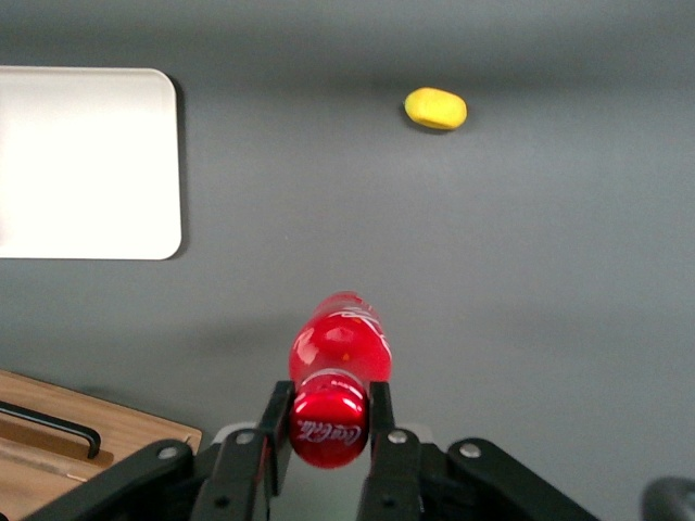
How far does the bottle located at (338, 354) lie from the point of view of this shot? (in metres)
Close to 0.187 metres.

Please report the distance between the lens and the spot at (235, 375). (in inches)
Roughly 25.6 inches from the viewpoint.

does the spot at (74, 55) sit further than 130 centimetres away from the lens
No.

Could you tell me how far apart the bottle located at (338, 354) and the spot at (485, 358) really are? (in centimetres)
Around 52.5 centimetres.

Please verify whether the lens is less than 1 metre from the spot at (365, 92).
Yes.

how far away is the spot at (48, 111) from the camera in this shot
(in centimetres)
About 59.3 centimetres.

